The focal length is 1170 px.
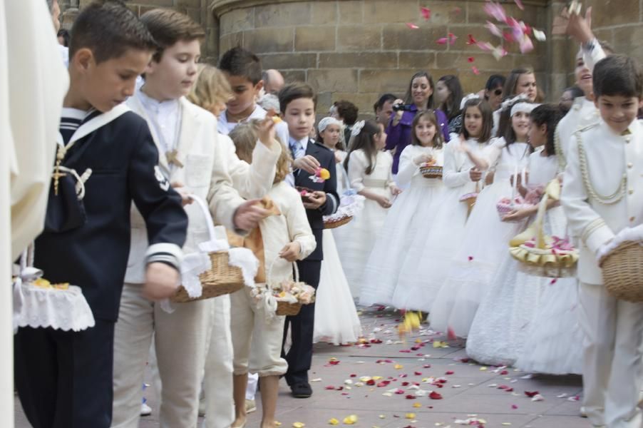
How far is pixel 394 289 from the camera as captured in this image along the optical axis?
1063cm

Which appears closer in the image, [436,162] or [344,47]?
[436,162]

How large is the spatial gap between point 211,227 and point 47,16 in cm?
201

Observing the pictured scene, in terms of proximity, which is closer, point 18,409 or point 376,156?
point 18,409

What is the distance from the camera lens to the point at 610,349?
5.86m

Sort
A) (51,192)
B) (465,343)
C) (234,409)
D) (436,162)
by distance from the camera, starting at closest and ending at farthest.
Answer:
(51,192)
(234,409)
(465,343)
(436,162)

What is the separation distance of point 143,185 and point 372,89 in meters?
14.1

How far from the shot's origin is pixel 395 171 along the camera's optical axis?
518 inches

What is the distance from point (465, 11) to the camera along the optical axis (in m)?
17.6

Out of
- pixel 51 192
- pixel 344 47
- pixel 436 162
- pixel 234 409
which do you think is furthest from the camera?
pixel 344 47

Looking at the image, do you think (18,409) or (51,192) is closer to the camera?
(51,192)

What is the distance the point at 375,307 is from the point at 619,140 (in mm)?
5714

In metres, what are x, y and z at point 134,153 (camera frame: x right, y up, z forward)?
(-0.63, 0.20, 3.91)

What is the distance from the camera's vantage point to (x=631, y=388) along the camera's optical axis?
573 cm

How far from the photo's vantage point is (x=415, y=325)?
31.9ft

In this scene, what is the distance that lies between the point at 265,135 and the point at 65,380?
66.8 inches

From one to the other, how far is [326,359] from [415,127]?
11.1 ft

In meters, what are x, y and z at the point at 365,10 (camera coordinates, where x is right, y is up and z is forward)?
(0.66, 3.09, 17.77)

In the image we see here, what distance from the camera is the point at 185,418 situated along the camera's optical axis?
4.61 m

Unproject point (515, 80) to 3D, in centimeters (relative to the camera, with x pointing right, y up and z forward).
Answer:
(178, 123, 1077)

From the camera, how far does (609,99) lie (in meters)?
5.82

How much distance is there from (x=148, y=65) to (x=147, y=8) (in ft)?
56.3

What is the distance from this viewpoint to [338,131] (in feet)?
37.4
